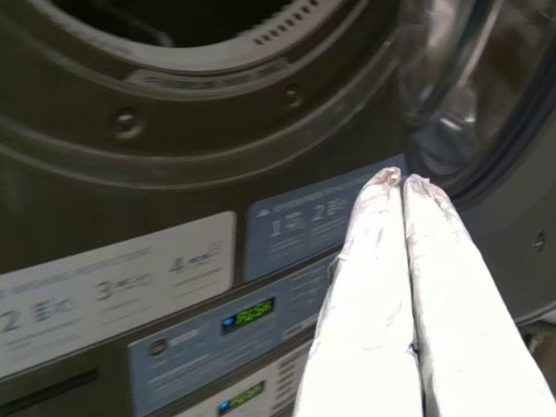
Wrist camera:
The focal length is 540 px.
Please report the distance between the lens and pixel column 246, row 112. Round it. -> 20 inches
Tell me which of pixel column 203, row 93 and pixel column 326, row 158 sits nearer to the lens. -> Pixel column 203, row 93
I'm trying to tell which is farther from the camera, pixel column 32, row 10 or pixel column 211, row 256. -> Pixel column 211, row 256
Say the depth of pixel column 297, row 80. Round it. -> 21 inches
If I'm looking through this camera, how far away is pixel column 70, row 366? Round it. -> 19 inches
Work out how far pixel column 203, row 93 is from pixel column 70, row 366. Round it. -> 10 inches
